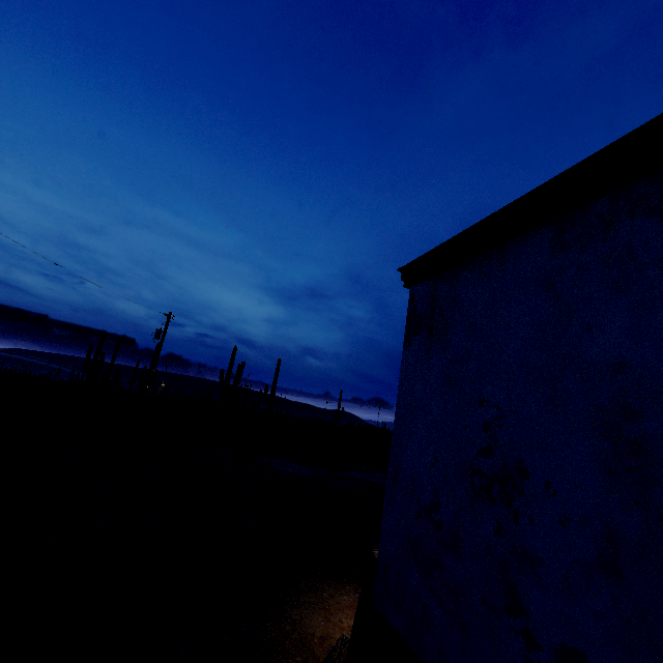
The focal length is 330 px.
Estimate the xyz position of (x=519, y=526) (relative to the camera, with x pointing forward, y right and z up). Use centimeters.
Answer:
(200, 113, -118)

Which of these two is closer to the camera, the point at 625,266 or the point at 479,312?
the point at 625,266

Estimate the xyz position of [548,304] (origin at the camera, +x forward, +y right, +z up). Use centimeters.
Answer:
(218, 143, 18)

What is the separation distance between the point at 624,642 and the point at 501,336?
167 cm

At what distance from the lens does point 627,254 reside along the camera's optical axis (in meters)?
1.82

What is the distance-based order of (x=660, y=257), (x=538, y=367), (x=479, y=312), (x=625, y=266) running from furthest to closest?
(x=479, y=312) → (x=538, y=367) → (x=625, y=266) → (x=660, y=257)

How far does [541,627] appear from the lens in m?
1.76

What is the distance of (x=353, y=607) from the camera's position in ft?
15.0

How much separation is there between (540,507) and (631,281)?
135cm

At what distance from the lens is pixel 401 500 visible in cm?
306

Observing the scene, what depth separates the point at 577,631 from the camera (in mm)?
1616

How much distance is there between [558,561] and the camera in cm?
176

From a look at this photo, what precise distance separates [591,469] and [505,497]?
0.58 m

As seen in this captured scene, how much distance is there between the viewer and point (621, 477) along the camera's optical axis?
1.60 meters

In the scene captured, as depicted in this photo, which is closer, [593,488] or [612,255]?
[593,488]

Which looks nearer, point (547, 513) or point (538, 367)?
point (547, 513)

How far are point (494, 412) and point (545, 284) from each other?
3.11ft

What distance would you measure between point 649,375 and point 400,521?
225 centimetres

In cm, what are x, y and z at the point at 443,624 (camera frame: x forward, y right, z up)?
(232, 79, -205)

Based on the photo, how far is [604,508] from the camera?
1.64 m

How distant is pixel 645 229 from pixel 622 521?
4.87ft

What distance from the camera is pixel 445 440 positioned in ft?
8.95

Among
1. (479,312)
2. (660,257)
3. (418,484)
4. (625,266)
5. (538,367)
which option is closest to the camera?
(660,257)
